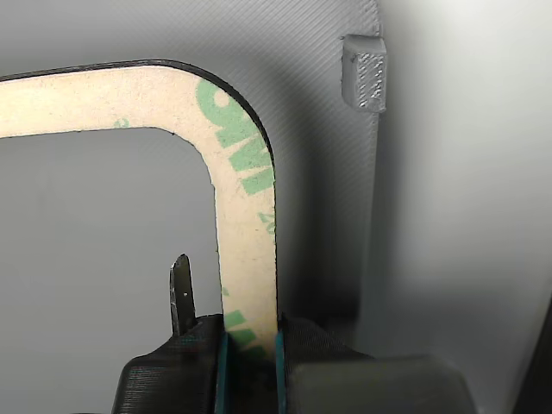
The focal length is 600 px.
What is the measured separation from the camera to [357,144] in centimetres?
13.5

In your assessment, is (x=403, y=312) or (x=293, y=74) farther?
(x=403, y=312)

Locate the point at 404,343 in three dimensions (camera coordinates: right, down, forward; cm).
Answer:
(4.6, 4.8, 22.2)

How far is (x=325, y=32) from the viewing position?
0.12m

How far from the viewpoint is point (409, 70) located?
0.18 m

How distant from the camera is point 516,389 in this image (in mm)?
229

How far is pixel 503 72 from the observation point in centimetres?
17.4

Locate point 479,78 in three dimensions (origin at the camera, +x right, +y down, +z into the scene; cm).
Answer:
(6.2, -4.6, 17.6)

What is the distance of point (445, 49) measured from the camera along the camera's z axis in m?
0.17

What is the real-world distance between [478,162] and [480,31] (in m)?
0.04

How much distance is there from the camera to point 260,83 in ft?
0.43

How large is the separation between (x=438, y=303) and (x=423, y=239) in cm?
2.8

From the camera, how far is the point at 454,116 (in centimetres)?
18.2

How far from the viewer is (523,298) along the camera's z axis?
0.686 ft

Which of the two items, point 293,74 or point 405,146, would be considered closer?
point 293,74

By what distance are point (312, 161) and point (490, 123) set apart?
7.7cm

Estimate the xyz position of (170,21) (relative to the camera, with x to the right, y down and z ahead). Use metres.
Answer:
(-0.026, -0.045, 0.126)

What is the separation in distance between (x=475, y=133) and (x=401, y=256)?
0.05 metres

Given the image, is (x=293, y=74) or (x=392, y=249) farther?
(x=392, y=249)

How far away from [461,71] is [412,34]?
0.064 ft

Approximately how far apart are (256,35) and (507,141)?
100 millimetres
